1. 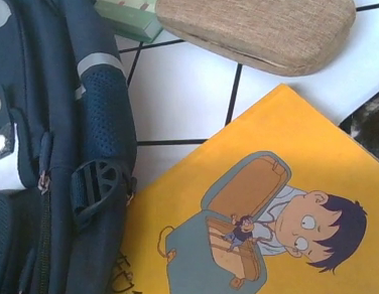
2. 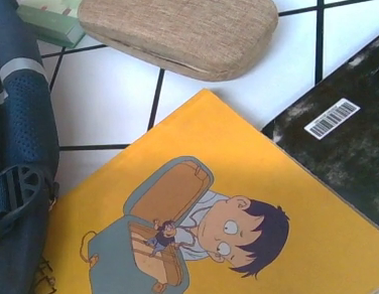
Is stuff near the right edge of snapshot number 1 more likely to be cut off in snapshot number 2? no
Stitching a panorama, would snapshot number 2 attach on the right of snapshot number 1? yes
